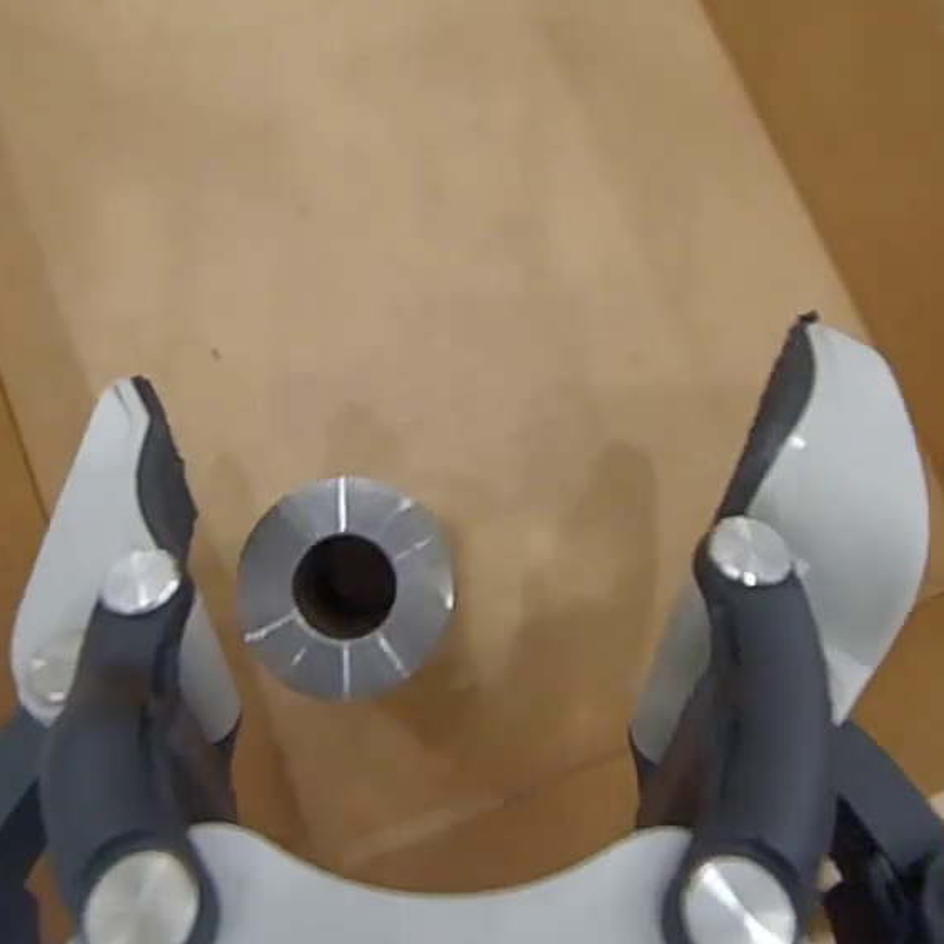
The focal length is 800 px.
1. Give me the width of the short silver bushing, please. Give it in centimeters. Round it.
4 cm
